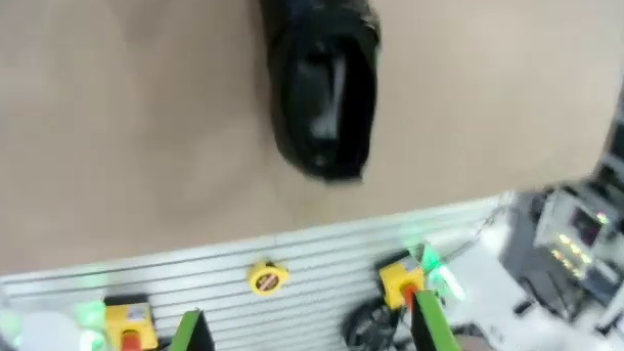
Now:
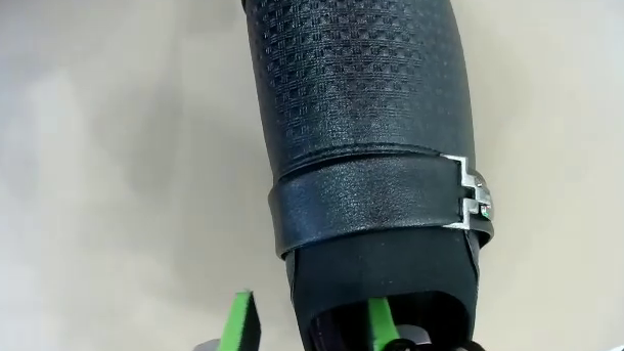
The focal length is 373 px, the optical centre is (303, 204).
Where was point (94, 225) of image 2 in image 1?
[84, 77]
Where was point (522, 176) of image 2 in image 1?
[390, 48]
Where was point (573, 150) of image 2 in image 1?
[422, 36]
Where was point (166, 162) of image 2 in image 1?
[163, 20]
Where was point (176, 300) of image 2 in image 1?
[143, 142]
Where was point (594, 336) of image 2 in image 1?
[451, 184]
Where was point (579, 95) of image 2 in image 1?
[426, 4]
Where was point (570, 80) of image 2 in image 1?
out of view
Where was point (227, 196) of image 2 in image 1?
[204, 47]
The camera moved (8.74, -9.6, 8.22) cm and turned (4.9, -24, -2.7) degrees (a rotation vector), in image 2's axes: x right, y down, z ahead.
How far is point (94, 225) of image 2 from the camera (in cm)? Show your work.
Same point in image 1: (84, 77)
Lens distortion: too large to triangulate
Estimated depth ≈ 22.1 cm
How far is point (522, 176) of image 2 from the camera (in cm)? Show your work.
Same point in image 1: (390, 48)
Lens distortion: too large to triangulate
Estimated depth ≈ 18.5 cm
